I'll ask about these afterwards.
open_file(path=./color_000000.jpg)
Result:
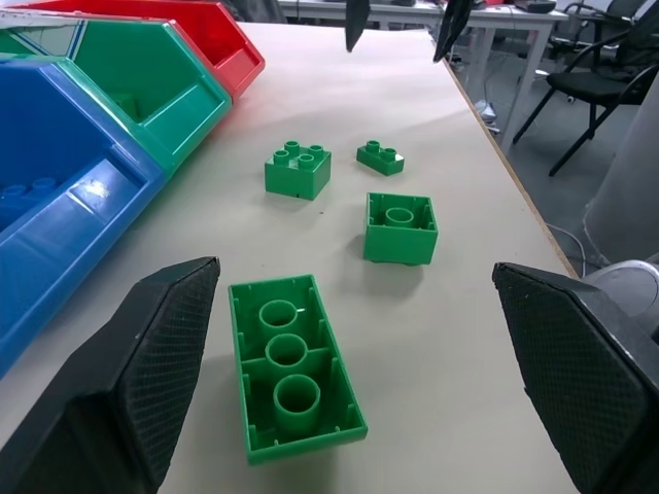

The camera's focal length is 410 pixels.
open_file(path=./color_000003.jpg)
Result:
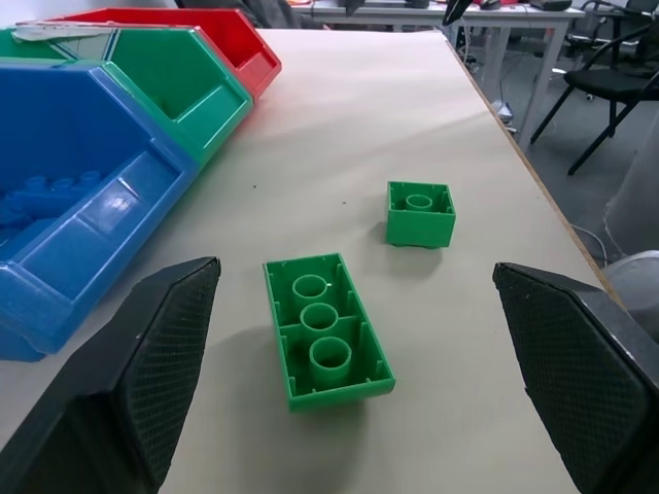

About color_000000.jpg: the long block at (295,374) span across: 0.028 m
